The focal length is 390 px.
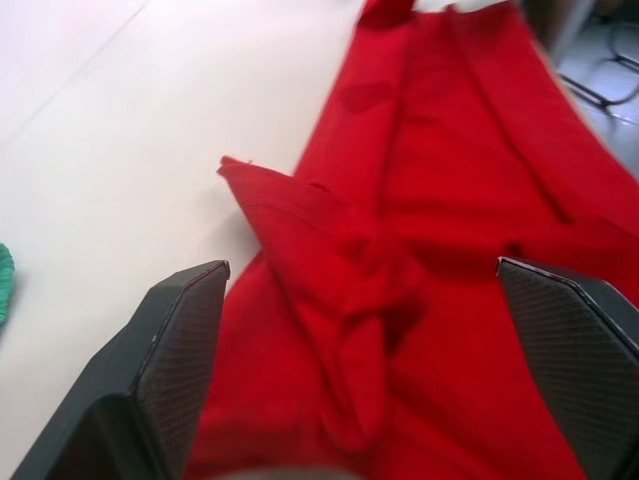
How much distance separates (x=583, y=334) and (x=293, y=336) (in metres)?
0.093

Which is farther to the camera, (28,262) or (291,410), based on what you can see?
(28,262)

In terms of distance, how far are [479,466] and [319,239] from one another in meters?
0.096

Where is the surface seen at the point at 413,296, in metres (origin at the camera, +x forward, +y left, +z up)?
(0.163, -0.040, -0.024)

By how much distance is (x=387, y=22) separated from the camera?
0.349 meters

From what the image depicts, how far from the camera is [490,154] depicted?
0.234 meters

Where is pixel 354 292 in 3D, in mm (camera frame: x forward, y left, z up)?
(142, -14, -20)

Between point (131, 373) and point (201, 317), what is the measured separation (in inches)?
0.95

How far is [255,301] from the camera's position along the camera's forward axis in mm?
148

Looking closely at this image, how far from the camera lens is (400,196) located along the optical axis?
209 mm

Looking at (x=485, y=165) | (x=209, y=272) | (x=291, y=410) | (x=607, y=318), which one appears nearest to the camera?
(x=607, y=318)

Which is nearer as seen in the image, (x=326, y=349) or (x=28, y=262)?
(x=326, y=349)

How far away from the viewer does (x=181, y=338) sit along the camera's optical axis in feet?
0.226

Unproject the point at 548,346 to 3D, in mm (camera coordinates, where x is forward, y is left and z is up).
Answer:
(78, -47, -22)

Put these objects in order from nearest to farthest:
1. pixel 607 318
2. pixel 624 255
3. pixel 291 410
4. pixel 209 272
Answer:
pixel 607 318 → pixel 209 272 → pixel 291 410 → pixel 624 255

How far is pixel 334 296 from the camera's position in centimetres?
14.0

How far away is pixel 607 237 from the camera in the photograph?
0.574 ft

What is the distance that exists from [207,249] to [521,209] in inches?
6.41

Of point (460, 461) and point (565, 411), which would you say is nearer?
point (565, 411)

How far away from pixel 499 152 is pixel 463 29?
168 mm

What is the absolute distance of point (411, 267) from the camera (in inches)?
6.72

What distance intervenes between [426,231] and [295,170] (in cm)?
8.6

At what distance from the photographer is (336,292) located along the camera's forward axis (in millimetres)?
141
